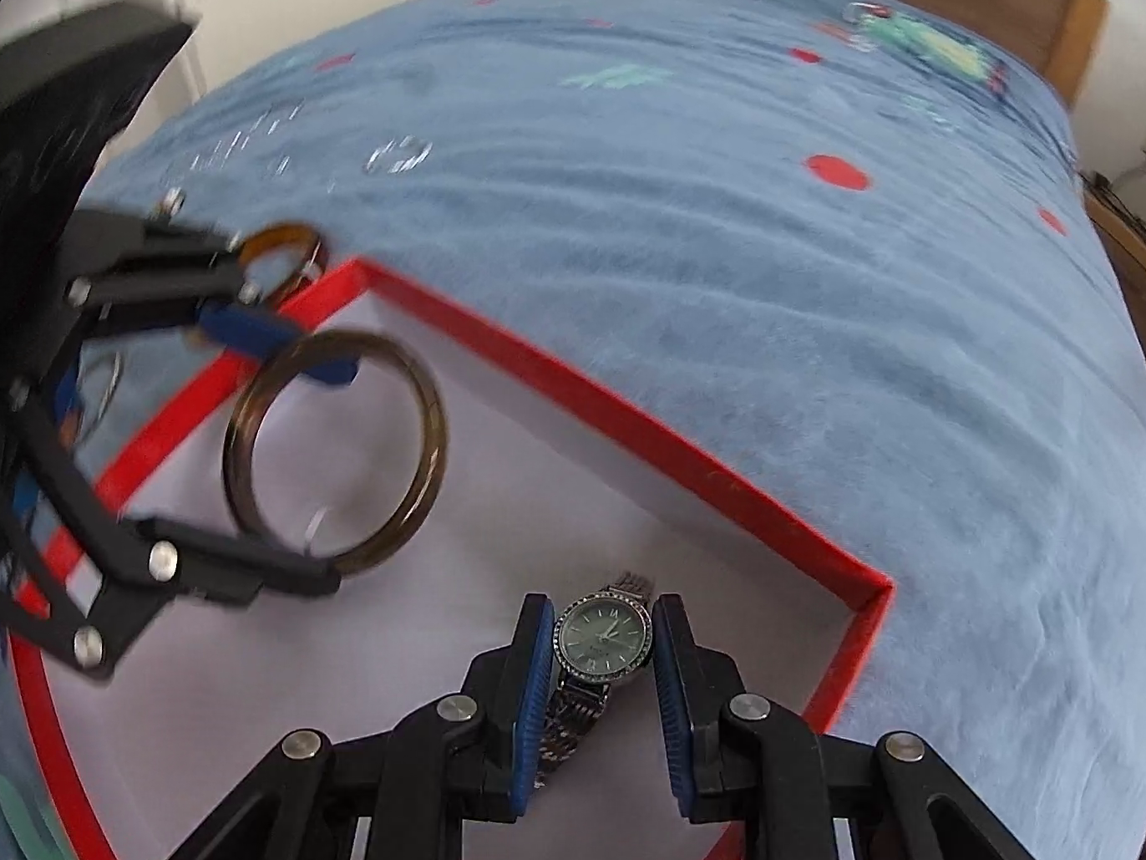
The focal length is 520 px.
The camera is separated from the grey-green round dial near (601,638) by 11.3 centimeters.
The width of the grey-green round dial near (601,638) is 2.0 centimeters.
